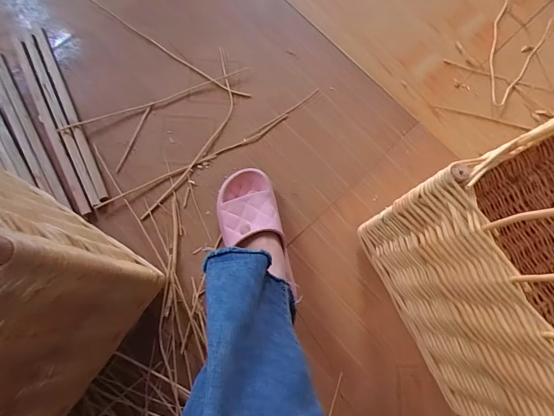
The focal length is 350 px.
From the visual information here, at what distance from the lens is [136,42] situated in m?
0.725

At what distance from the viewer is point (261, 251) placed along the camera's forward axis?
0.459 metres

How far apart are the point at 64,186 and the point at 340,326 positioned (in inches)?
21.40

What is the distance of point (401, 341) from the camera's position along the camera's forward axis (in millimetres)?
586

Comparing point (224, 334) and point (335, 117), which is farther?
point (335, 117)

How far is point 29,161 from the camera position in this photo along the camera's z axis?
2.105 feet

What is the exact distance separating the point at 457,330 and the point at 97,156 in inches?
25.36

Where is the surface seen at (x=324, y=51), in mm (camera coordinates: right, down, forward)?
(99, -330, 742)

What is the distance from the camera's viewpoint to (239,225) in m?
0.559

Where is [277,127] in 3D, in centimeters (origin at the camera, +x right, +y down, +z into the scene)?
(0.1, -15.5, 68.0)

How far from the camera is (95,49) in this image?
2.370 ft

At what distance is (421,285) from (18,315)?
17.80 inches

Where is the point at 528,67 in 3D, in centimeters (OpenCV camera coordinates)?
(53.1, -29.6, 74.3)

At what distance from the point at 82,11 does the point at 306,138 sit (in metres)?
0.549

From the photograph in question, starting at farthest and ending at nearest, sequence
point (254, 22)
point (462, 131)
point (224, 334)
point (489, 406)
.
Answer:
1. point (254, 22)
2. point (462, 131)
3. point (489, 406)
4. point (224, 334)

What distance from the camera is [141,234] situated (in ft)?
1.995

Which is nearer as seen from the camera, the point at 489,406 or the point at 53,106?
the point at 489,406

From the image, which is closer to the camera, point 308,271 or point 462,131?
point 308,271

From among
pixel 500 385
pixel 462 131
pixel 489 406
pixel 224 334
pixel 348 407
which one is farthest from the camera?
pixel 462 131

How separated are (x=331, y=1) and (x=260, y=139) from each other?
0.381 metres

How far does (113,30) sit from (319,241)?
23.96 inches

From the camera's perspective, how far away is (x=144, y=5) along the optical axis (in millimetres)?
757

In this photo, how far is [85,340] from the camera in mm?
450
